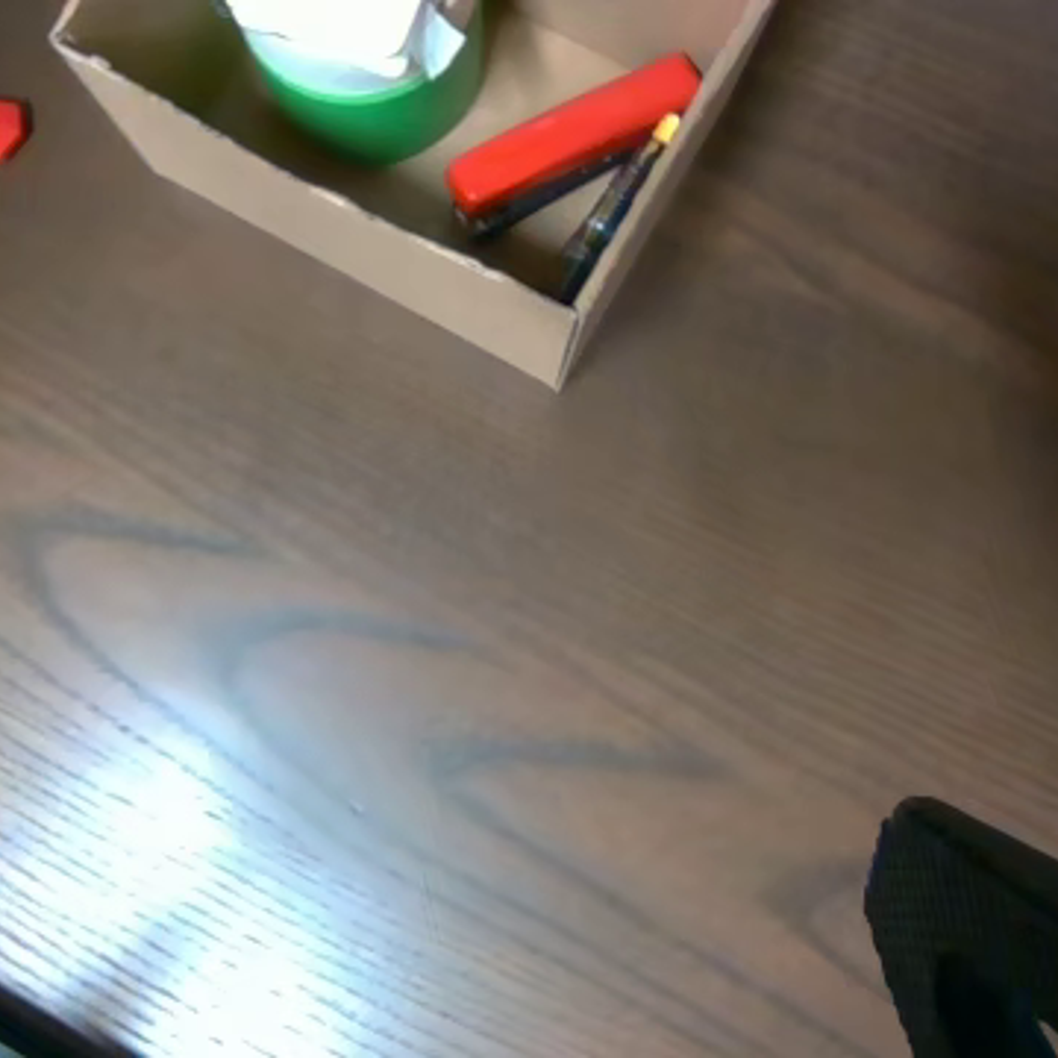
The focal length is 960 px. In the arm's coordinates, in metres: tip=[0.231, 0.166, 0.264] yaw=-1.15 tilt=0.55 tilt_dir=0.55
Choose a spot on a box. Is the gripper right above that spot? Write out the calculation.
Box: pixel (157, 57)
Spot straight below the gripper: (471, 697)
Gap right in the image ≈ -0.113 m
Gap up in the image ≈ 0.232 m
Image right, in the arm's axes = (cos(yaw), sin(yaw)) = (cos(-1.15), sin(-1.15)) = (0.408, -0.913)
Image up, in the arm's axes = (-sin(yaw), cos(yaw)) = (0.913, 0.408)
Move = gap right × image right + gap up × image up = -0.113 × (0.408, -0.913) + 0.232 × (0.913, 0.408) = (0.166, 0.198) m
New position = tip + move = (0.231, 0.166) + (0.166, 0.198) = (0.397, 0.364) m
Length of the move = √(0.166² + 0.198²) = 0.258 m
Lined up (within 0.02 m)? 0.258 ≥ 0.02, so no
